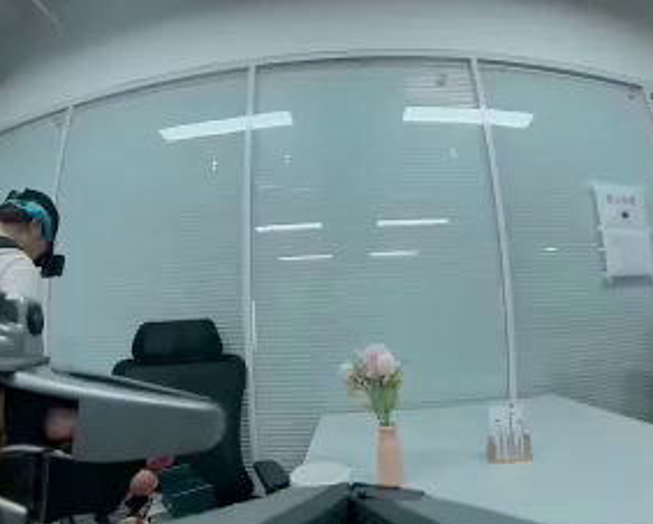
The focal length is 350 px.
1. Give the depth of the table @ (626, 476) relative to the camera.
0.48m
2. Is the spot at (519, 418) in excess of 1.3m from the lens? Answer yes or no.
no
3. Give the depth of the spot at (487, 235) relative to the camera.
1.43m
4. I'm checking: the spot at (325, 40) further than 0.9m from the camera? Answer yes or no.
yes
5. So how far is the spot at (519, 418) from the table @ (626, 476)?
0.28m
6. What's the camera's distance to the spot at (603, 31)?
1.62m
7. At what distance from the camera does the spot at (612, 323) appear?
1.31m
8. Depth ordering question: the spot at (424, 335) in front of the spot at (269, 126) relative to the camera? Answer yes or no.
yes
